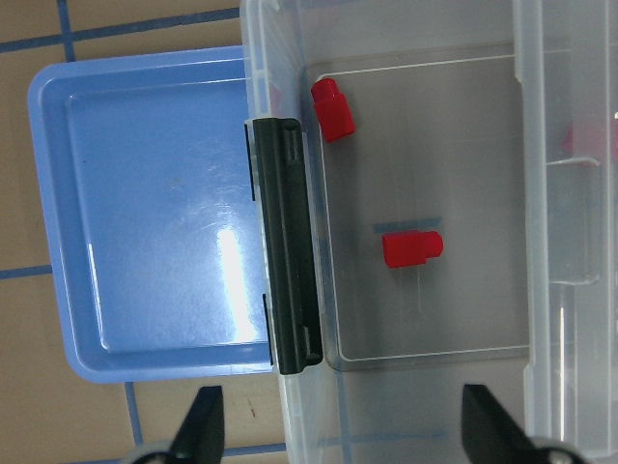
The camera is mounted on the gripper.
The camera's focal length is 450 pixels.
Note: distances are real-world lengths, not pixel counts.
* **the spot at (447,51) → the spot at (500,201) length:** 0.164 m
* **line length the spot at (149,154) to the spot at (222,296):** 0.172 m
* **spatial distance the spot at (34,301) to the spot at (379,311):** 0.387 m
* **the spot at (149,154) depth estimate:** 0.476 m
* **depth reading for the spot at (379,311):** 0.489 m
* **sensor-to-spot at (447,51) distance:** 0.454 m
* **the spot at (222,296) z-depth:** 0.492 m
